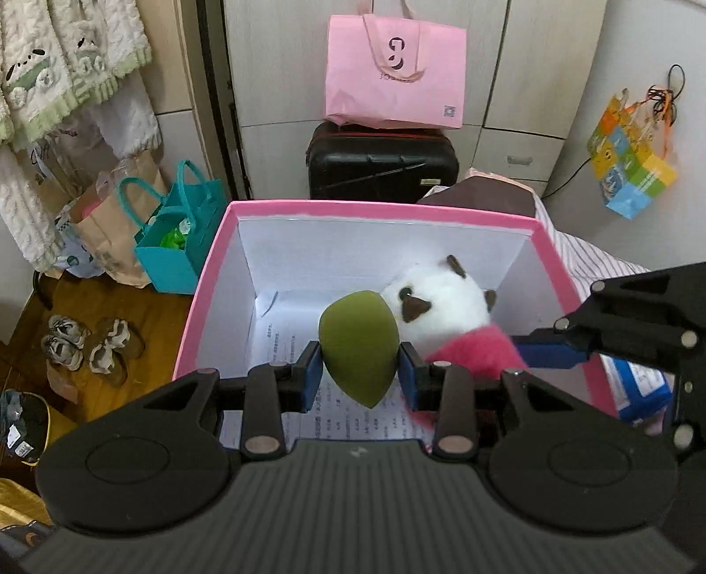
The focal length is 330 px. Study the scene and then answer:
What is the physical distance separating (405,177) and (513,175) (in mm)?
545

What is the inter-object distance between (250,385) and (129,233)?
91.4 centimetres

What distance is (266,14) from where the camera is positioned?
0.573 metres

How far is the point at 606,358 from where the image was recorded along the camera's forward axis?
0.227m

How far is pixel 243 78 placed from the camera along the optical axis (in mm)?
697

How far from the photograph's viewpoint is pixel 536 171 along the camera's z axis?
101.0 cm

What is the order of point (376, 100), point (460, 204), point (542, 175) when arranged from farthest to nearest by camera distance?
1. point (542, 175)
2. point (376, 100)
3. point (460, 204)

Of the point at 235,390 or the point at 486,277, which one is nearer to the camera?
the point at 235,390

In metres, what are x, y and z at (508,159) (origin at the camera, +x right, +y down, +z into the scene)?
(0.503, -0.375, 0.965)

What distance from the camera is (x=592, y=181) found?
0.818 meters

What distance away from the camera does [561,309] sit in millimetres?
169

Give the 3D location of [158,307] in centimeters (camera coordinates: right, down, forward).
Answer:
(-71.0, 12.7, 102.4)

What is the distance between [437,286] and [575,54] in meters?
0.995

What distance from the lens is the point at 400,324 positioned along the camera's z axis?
0.204 metres

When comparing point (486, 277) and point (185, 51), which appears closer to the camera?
point (486, 277)

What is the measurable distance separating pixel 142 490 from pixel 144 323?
1.187 m

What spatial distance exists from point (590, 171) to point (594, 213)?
140 mm

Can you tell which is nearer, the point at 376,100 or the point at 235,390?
the point at 235,390

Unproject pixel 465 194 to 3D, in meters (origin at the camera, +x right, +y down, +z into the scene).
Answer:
(0.150, -0.107, 0.427)

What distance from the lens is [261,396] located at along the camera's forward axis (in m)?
0.085

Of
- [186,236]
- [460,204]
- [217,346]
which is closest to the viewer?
[217,346]

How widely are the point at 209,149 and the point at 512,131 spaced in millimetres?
986

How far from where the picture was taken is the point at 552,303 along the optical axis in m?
0.178
